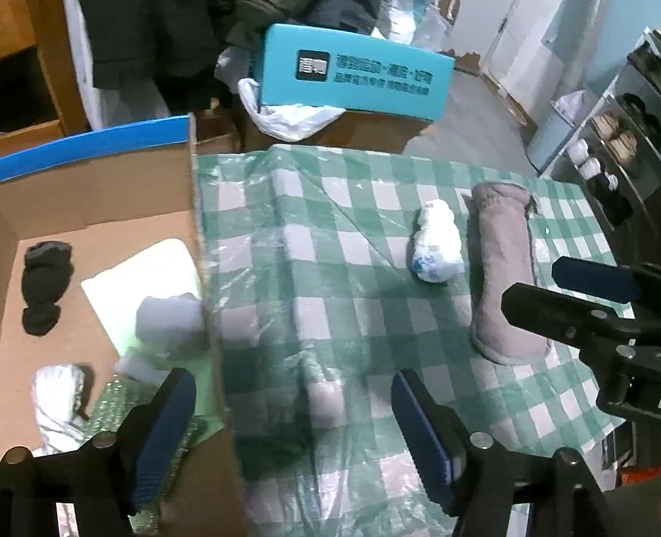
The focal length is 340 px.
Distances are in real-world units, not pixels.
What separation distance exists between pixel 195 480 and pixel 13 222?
302mm

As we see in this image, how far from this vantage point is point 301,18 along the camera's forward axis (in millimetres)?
425

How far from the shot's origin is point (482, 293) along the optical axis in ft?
1.06

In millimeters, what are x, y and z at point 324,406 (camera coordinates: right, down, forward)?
(-3, 100, 230)

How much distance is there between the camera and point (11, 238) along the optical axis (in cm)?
22.3

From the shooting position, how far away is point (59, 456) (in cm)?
5.5

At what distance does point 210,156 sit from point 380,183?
18.9 centimetres

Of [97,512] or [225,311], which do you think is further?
[225,311]

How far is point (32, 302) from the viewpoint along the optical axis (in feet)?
0.65

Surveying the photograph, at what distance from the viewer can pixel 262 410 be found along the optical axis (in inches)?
8.84

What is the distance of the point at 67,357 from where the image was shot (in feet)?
0.67

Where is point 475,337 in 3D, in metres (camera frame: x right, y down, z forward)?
(0.149, 0.068, 0.313)

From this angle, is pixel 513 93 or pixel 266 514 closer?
pixel 266 514

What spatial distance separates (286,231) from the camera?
0.29 m

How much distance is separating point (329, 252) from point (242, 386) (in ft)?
0.46

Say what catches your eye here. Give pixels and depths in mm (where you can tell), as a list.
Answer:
- white plastic bag (288, 116): 487 mm
- green-checked table (348, 244): 316 mm
- white rolled sock (438, 244): 312 mm
- long grey-pink roll (506, 277): 313 mm
- shoe rack (631, 135)
- teal box (348, 75): 476 mm

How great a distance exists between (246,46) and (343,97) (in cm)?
17.8

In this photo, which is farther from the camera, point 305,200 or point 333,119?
point 333,119
